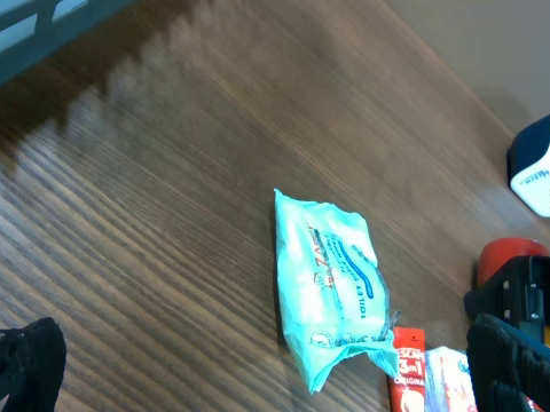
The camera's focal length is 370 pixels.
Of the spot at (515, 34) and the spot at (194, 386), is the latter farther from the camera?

no

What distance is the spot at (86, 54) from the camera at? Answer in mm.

It's roughly 231 millimeters from the lens.

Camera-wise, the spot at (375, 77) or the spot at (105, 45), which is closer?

The spot at (105, 45) is closer to the camera.

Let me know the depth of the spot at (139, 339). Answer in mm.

Close to 180 millimeters.

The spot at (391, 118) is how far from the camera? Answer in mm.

402 millimeters from the camera.

